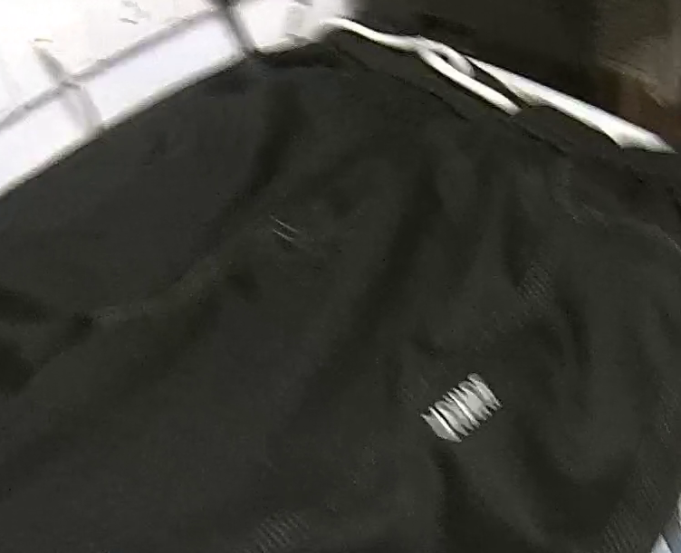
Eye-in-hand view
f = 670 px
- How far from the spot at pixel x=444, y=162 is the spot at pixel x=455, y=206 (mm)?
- I'd say 48 mm.
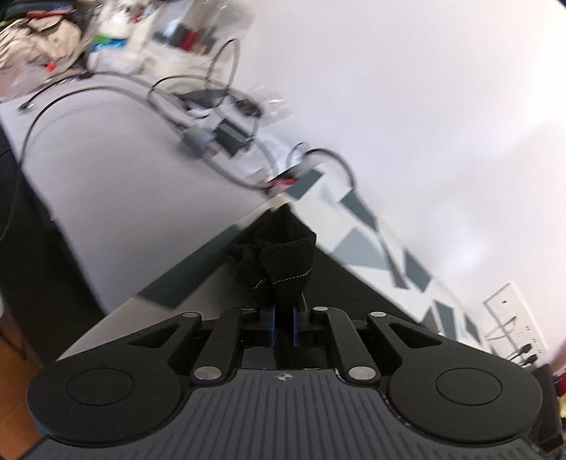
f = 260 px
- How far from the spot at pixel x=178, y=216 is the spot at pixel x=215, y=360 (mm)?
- I'd say 200 mm.
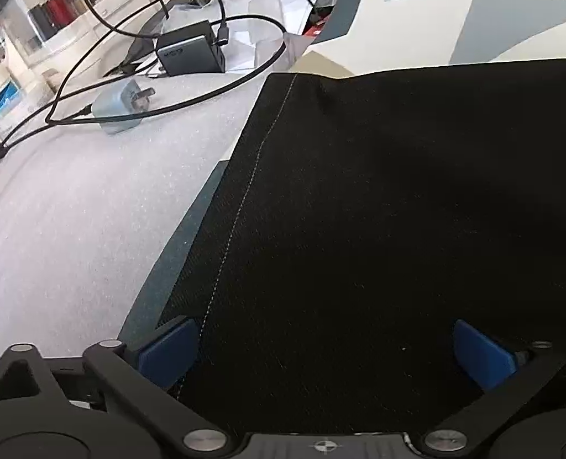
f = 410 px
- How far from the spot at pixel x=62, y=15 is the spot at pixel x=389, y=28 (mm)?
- I'd say 443 mm.
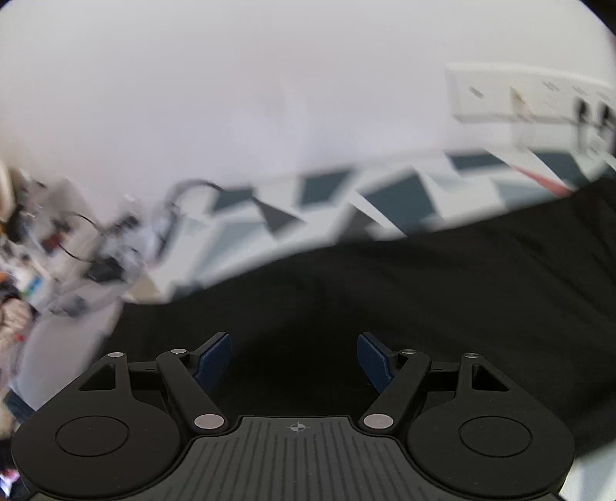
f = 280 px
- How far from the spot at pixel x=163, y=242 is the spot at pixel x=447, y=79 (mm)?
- I'd say 616 mm.
